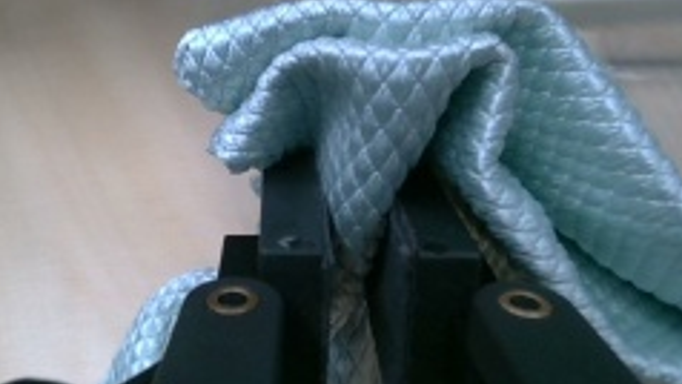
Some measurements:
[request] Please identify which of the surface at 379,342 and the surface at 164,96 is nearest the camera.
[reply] the surface at 379,342
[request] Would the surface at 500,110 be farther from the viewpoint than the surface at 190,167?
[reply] no
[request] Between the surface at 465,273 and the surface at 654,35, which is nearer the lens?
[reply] the surface at 465,273
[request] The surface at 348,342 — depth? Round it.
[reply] ~9 centimeters
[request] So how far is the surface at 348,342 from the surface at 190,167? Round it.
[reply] ~11 centimeters
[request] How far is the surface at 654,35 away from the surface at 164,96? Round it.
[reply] ~17 centimeters
